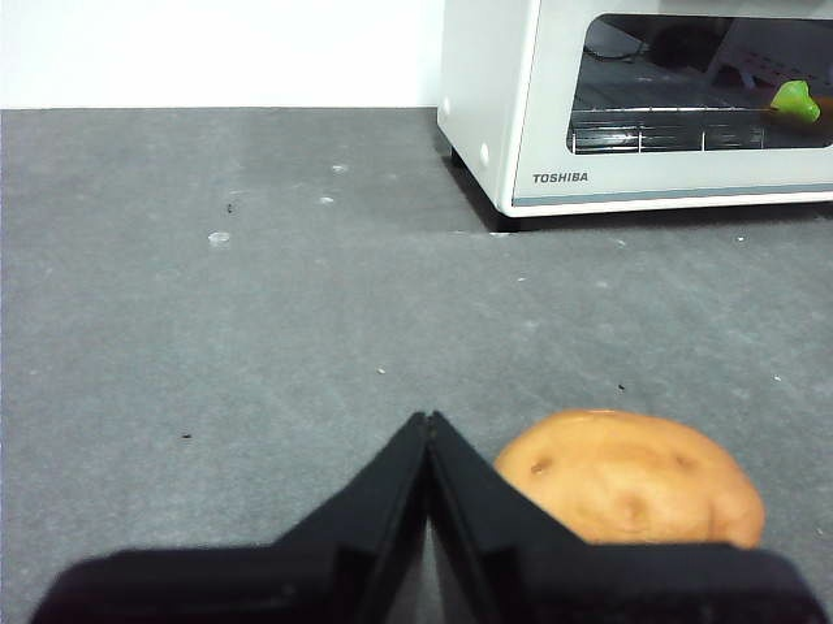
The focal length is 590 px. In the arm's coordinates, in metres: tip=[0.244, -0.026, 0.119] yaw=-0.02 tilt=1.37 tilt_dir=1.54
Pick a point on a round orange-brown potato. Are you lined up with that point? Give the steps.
Round orange-brown potato: pixel (631, 480)
Spot straight below the gripper: below the image
Gap right in the image ≈ 0.067 m
Gap up in the image ≈ 0.043 m
Image right, in the arm's axes = (cos(yaw), sin(yaw)) = (cos(-0.02), sin(-0.02)) = (1.000, -0.020)
Image up, in the arm's axes = (-sin(yaw), cos(yaw)) = (0.020, 1.000)
Move = gap right · image right + gap up · image up = 0.067 · (1.000, -0.020) + 0.043 · (0.020, 1.000) = (0.068, 0.042) m
Goal = tip + move = (0.244, -0.026) + (0.068, 0.042) = (0.312, 0.016) m
Length of the move = √(0.068² + 0.042²) = 0.080 m
Lined up (within 0.02 m)? 0.080 ≥ 0.02, so no
